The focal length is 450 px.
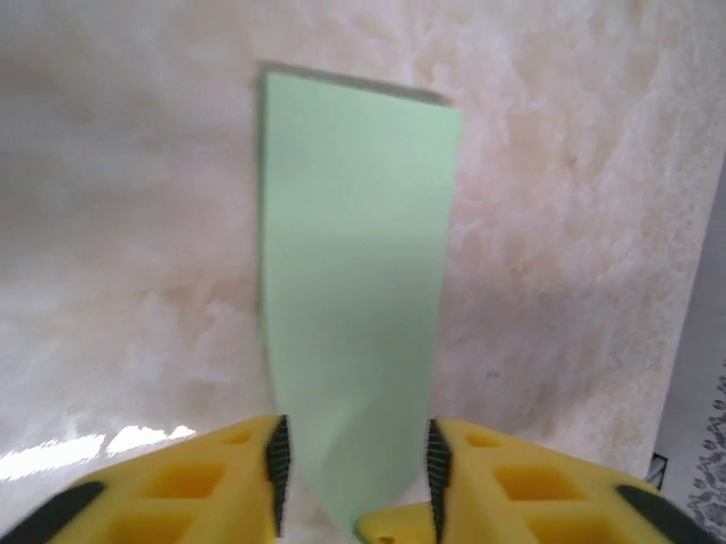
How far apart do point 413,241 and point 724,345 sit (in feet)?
2.024

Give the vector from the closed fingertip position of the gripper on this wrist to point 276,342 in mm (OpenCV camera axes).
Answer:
(-32, -8, 83)

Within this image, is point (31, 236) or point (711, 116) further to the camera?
point (711, 116)

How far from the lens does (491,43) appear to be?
0.735 ft

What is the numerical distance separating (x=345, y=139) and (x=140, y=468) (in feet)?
0.467

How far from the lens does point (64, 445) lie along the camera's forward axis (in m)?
0.135

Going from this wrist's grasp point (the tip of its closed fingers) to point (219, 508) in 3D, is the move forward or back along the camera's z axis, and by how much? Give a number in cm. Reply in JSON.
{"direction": "back", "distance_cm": 3.5}

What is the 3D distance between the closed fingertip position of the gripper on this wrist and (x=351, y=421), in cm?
12.4

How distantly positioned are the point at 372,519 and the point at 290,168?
14.2cm

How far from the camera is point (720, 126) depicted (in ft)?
1.643

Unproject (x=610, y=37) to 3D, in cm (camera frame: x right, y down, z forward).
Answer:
(17.4, -16.2, 30.1)

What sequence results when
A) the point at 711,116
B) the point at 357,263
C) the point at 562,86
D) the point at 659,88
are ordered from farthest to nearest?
the point at 711,116 > the point at 659,88 > the point at 562,86 > the point at 357,263

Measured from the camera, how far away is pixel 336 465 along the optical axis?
0.212 metres

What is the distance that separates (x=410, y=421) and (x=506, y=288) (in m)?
0.103

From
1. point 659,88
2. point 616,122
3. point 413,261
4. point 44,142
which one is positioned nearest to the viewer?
point 44,142

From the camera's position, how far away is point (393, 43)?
0.185 metres

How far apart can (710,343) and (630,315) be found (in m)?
0.289

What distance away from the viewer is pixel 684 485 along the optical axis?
632 millimetres

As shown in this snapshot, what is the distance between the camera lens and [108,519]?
0.057 metres

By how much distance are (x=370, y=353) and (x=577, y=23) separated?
0.785ft

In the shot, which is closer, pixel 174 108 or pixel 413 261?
pixel 174 108

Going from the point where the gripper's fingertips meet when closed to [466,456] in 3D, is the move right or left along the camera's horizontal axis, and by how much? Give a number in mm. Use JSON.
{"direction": "right", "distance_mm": 17}

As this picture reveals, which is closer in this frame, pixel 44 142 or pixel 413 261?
pixel 44 142

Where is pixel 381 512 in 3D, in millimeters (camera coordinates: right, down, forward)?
(11, 98, 184)

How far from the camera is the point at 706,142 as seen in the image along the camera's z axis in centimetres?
47.9

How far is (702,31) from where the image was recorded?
1.336ft

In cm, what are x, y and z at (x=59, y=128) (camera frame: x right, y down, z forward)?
(-8.0, -4.0, 11.9)
